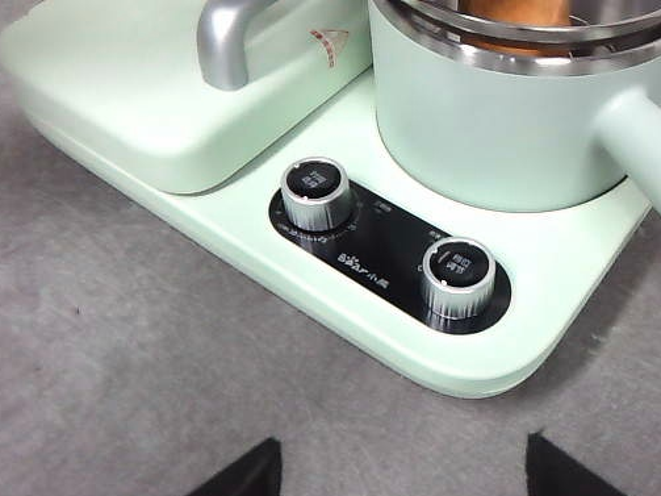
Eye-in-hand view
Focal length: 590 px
EE-frame vertical error the steamer at (523, 119) ... Up: 58 millimeters
the steamer at (523, 119) horizontal side vs hand ... Right
